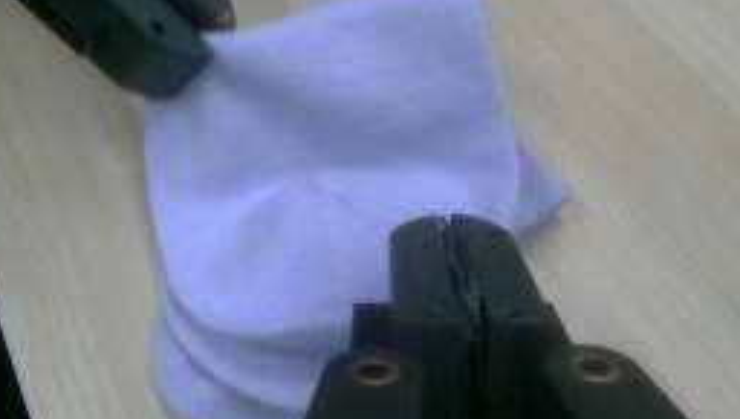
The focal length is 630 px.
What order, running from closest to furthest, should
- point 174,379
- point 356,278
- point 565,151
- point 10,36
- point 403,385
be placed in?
point 403,385 < point 356,278 < point 174,379 < point 565,151 < point 10,36

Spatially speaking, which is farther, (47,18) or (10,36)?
(10,36)

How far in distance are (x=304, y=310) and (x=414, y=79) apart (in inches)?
1.88

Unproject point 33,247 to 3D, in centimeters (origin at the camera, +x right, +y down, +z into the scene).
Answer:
(-8.7, 1.0, 16.3)

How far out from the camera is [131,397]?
0.476 feet

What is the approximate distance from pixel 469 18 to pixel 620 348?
0.083 meters

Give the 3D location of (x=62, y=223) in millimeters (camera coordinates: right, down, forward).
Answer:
(-80, 4, 165)

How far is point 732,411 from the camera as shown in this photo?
135mm

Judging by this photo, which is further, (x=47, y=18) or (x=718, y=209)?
(x=718, y=209)

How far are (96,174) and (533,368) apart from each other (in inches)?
5.46

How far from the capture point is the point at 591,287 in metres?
0.150

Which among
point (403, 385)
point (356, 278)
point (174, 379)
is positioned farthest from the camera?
point (174, 379)

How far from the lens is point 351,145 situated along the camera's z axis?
129mm

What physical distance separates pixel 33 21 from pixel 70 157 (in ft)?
0.176

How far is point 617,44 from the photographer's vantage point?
0.181 meters

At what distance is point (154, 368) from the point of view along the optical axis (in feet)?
0.479

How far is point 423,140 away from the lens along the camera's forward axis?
12.3 cm

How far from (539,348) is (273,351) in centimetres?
6.0

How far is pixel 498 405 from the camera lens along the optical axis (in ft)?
0.244

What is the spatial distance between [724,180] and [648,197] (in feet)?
0.068

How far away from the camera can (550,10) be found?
188 millimetres

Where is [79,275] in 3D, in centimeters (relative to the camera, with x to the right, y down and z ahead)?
(-7.3, 1.7, 15.9)
